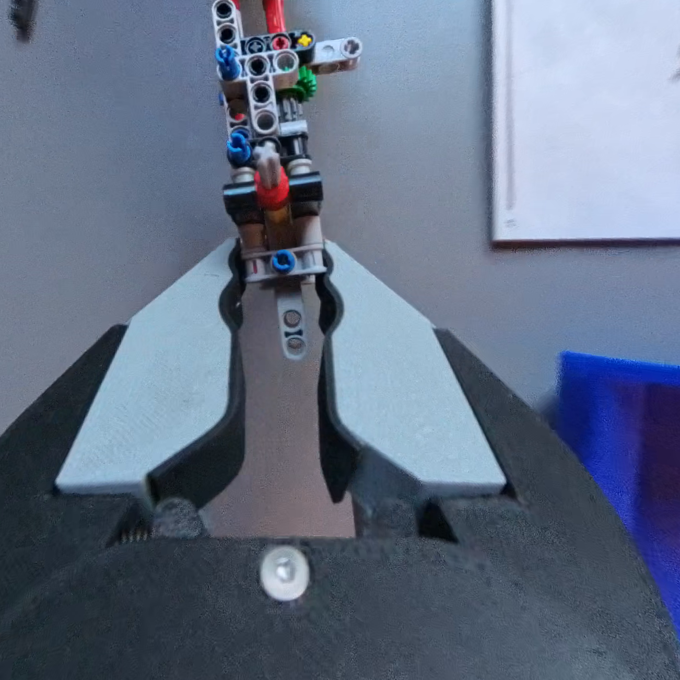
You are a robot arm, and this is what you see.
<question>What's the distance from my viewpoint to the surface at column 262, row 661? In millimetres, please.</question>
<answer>Approximately 47 mm.</answer>
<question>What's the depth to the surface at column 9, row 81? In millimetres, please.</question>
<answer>Approximately 190 mm.</answer>
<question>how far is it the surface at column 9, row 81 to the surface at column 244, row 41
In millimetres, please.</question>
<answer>Approximately 180 mm.</answer>
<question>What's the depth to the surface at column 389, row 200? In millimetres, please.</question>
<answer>Approximately 202 mm.</answer>
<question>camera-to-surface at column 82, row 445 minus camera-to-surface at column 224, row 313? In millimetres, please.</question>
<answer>Approximately -32 mm.</answer>
